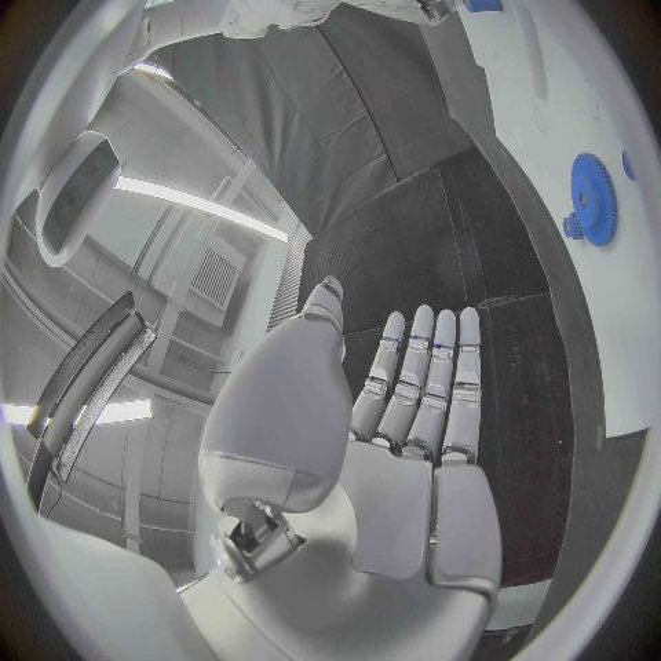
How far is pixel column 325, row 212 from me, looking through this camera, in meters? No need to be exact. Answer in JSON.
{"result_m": 1.26}

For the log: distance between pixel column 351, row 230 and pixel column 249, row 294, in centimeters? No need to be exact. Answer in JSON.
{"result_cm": 144}

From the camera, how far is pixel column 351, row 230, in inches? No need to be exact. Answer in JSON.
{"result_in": 44}

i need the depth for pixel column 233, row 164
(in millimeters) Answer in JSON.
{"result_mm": 1991}

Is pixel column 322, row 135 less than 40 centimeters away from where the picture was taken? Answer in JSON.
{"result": false}

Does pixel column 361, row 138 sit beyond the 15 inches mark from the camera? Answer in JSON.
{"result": true}

